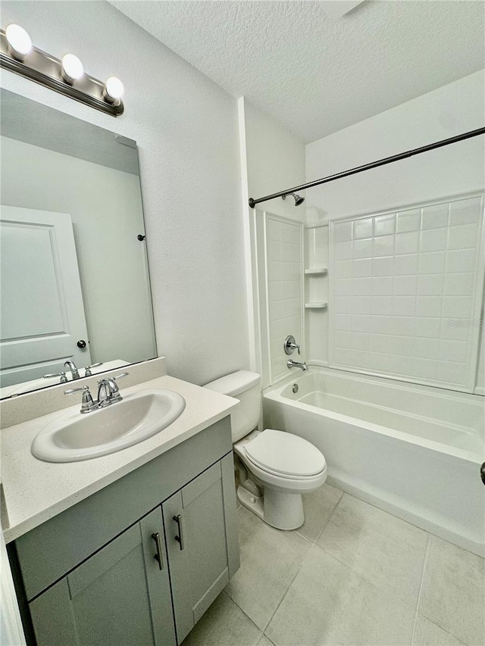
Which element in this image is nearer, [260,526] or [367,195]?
[260,526]

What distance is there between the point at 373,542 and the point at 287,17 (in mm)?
2532

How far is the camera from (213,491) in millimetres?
935

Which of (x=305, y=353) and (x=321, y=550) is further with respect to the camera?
(x=305, y=353)

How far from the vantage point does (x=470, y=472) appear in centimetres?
121

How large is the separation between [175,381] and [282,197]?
1.57 metres

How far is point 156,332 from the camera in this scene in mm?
1311

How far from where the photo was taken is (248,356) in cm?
187

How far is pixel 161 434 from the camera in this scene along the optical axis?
2.58 ft

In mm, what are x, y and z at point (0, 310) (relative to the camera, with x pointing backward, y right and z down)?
(-865, -813, -43)

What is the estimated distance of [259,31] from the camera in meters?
1.21

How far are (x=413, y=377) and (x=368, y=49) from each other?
79.6 inches

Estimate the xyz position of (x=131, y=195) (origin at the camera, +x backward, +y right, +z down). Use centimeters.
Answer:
(-119, -51, -59)

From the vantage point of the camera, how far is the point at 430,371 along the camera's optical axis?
187 centimetres

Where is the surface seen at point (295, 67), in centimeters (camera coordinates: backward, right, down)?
(-143, 30, -141)

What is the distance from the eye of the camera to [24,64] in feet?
2.80

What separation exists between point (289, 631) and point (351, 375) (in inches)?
63.2

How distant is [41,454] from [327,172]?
2.50 m

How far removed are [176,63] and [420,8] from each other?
1.14 m

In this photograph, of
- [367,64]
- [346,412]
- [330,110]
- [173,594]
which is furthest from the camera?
[346,412]

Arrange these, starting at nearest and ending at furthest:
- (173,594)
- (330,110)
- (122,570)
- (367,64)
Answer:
(122,570), (173,594), (367,64), (330,110)

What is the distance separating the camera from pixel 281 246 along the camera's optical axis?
202cm

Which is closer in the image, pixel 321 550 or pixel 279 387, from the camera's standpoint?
pixel 321 550
